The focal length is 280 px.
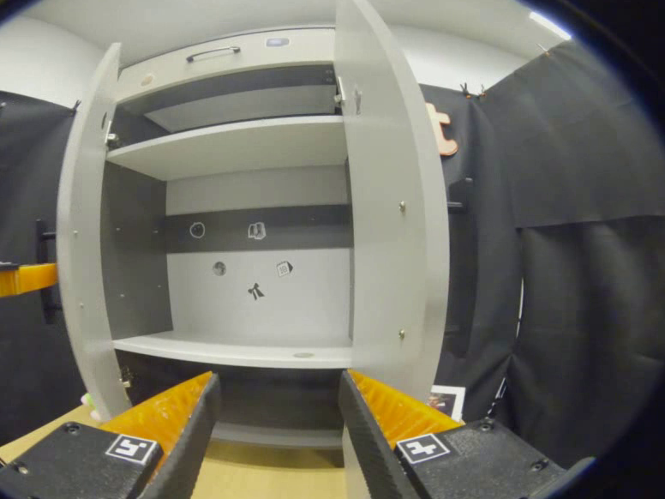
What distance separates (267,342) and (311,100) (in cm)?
64.1

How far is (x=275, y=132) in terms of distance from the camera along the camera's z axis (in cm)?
42.7

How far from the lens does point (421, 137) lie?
0.478ft

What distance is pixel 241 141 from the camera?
0.45 meters

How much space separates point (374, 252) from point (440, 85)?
1.16m

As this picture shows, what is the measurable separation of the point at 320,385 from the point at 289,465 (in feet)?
0.85

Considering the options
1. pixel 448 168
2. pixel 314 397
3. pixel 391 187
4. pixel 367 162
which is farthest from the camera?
pixel 448 168

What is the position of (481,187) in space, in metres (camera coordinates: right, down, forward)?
(0.592, -0.278, 0.944)

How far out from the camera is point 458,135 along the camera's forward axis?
944mm

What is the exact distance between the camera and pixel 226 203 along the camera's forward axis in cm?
67.5

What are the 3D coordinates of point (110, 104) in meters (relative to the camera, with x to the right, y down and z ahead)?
(-0.428, -0.365, 0.351)

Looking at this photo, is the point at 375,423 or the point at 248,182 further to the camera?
the point at 248,182

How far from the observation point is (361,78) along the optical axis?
238mm

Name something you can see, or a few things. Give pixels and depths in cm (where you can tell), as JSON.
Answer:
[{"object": "handle", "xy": [50, 310]}, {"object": "grey shoe cabinet", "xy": [240, 147], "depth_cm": 47.5}]

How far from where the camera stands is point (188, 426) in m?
0.08

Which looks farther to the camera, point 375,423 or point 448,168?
point 448,168

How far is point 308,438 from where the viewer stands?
425mm

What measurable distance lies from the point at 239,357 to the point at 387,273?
337mm
